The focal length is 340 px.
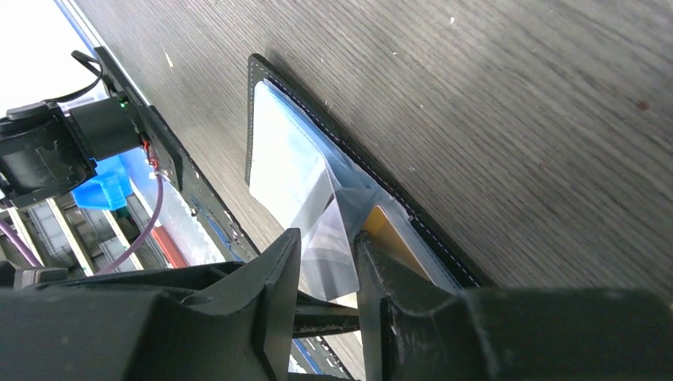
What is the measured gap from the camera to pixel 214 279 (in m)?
0.161

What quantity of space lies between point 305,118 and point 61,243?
4446 mm

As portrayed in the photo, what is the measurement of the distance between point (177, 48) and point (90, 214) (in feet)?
14.174

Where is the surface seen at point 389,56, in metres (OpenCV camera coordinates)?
(0.018, -0.043, 0.106)

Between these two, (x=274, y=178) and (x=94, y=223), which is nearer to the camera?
(x=274, y=178)

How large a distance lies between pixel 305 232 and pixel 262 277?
0.080 m

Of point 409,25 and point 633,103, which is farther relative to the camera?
point 409,25

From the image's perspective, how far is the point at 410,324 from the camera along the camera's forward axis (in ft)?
0.157

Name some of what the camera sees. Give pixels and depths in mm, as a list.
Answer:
- pale blue card (282, 159): 166 mm
- yellow card (393, 234): 125 mm

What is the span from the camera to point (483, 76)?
8.7cm

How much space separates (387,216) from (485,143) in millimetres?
44

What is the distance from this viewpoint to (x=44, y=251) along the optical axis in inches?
137.02

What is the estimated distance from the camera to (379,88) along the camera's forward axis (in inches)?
4.54

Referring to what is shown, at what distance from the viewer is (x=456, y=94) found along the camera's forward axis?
9.5 cm

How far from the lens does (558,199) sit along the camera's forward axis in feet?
0.285

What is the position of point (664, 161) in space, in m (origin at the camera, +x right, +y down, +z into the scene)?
(0.066, -0.007, 0.068)

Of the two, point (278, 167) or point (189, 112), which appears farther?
point (189, 112)

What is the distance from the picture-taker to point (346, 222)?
0.136m
